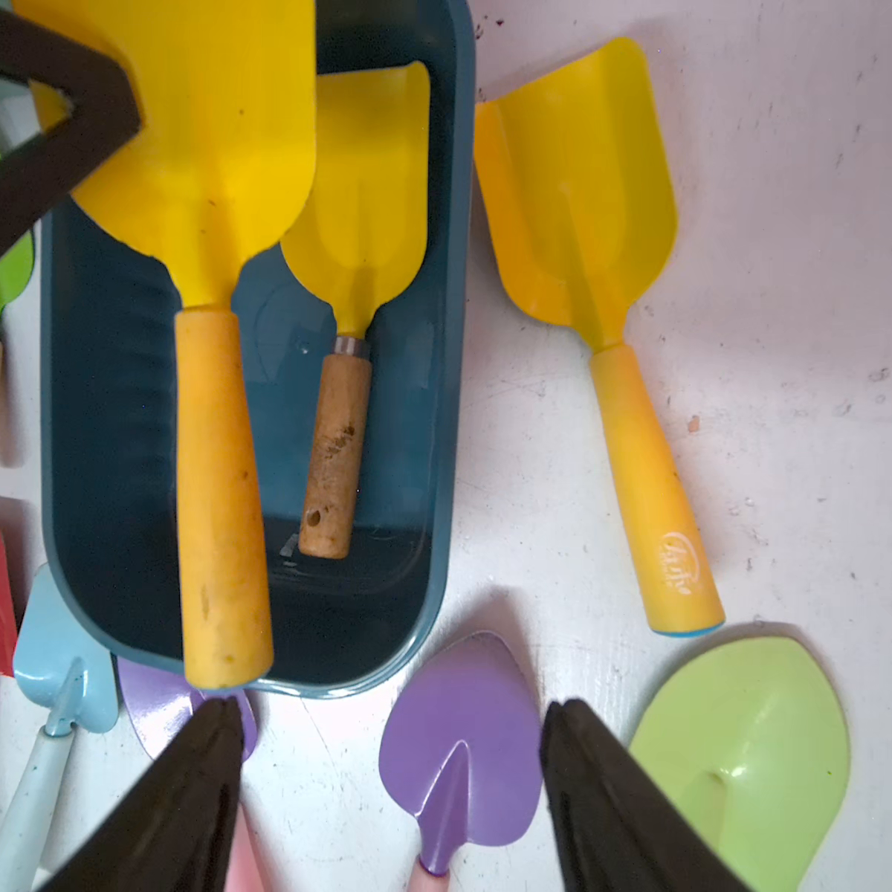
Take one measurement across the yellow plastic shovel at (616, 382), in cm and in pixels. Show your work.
Actual size ≈ 20.4 cm
Edges: (552, 73), (669, 633)
Size in the image = sqrt((669 - 552)^2 + (633 - 73)^2) = 572 px
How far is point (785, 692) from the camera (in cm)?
19.7
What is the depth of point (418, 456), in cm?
22.8
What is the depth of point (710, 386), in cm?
20.1
